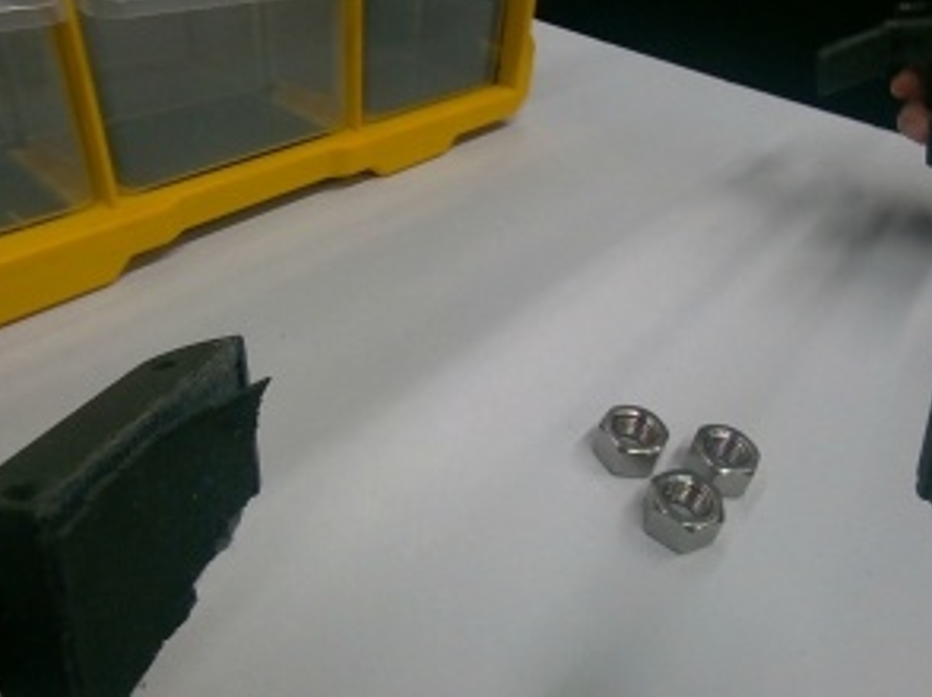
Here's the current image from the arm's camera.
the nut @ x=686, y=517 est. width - 2.2 centimeters
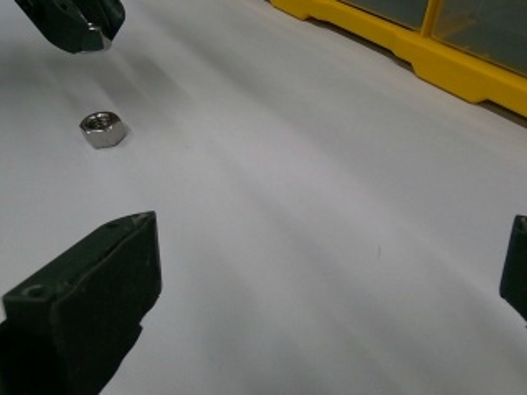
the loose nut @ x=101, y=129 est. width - 2.3 centimeters
